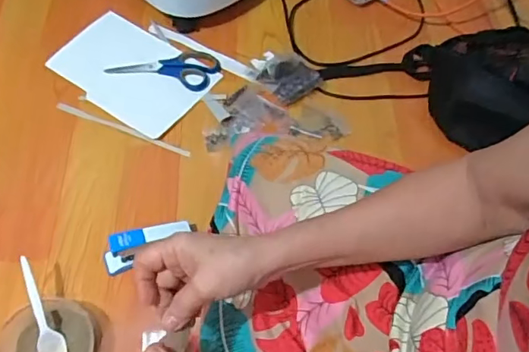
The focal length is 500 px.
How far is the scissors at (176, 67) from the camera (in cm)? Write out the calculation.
Edges: (105, 69), (204, 90)
Physical size parallel to the image plane: about 16.2 cm
Size in pixels = sqrt((204 - 105)^2 + (90 - 69)^2) = 101 px
Distance from the camera = focal length * physical size / size in pixels = 500 * 16.2 / 101 = 80.2 cm
